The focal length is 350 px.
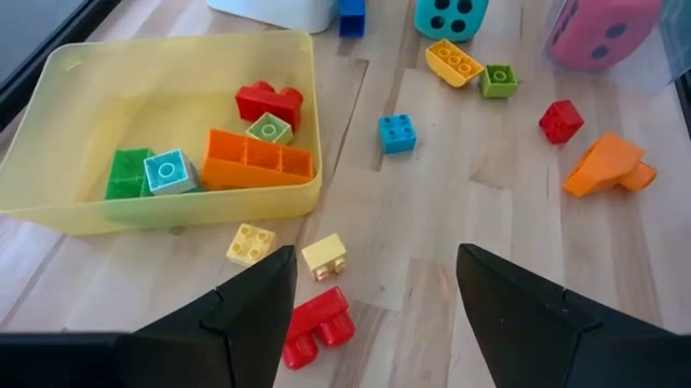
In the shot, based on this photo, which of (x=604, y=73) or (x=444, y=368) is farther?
(x=604, y=73)

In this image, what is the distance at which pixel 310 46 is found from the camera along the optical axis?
1.156 ft

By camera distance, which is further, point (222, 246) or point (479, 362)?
point (222, 246)

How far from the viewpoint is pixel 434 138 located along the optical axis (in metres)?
0.374

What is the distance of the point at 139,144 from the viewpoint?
36.7cm

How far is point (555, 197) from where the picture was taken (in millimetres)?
342

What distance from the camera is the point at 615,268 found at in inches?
12.16

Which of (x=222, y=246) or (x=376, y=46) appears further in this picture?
(x=376, y=46)

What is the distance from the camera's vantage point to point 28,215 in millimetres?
260

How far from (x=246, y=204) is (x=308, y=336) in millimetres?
119

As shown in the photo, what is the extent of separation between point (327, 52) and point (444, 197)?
238 mm

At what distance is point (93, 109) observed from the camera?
15.26 inches

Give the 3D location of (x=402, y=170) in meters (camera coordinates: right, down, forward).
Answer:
(0.054, -0.027, 0.355)

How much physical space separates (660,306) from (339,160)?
0.311m

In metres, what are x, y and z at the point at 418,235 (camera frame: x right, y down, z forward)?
(0.064, 0.035, 0.322)

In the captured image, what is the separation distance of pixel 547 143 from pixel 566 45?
0.123m

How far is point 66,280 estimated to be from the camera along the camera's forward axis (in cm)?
29.9

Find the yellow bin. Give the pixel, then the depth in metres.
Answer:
(65, 97), 0.360 metres
